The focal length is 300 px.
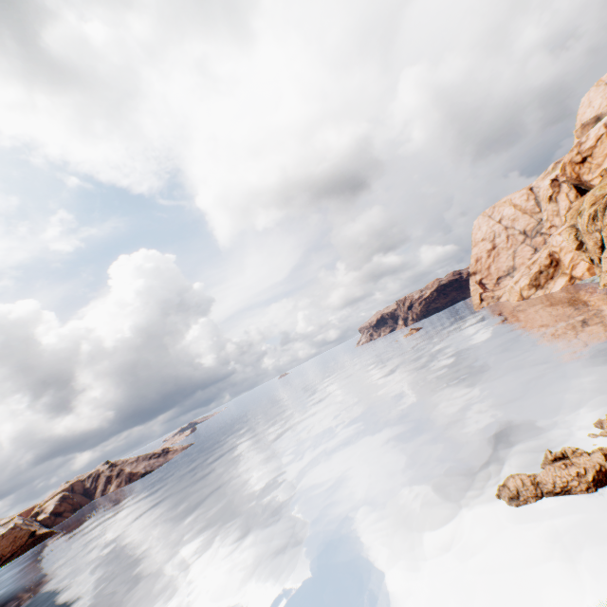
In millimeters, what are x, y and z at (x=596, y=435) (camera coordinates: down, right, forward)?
(8038, 17775, 18438)

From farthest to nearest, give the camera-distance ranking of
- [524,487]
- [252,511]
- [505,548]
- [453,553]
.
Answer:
[252,511], [524,487], [453,553], [505,548]

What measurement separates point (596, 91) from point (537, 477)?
107m

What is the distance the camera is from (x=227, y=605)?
20250mm

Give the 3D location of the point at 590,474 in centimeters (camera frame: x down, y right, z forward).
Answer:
(858, 1438, 1521)

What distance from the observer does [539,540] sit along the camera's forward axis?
1399 centimetres

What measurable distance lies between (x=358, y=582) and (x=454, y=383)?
95.5 ft

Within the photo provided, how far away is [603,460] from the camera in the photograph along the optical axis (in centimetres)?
1559

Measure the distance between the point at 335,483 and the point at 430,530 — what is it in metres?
13.2

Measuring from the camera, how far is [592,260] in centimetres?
5369

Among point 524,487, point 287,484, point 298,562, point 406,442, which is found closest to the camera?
point 524,487

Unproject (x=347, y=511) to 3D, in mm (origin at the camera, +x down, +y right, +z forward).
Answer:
(16345, 3463, 23828)

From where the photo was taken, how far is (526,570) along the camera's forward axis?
12984 mm

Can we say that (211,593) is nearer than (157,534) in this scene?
Yes

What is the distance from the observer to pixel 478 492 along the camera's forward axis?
61.4 ft

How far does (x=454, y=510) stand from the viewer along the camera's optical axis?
60.0 feet

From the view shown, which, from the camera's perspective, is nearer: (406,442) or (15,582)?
(406,442)

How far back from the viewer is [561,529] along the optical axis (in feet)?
45.7

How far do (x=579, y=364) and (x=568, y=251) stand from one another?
50589 mm

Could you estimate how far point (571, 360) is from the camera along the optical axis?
29609mm

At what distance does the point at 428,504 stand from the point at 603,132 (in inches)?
3171

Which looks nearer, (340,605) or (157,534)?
(340,605)

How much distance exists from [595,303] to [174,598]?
6010cm
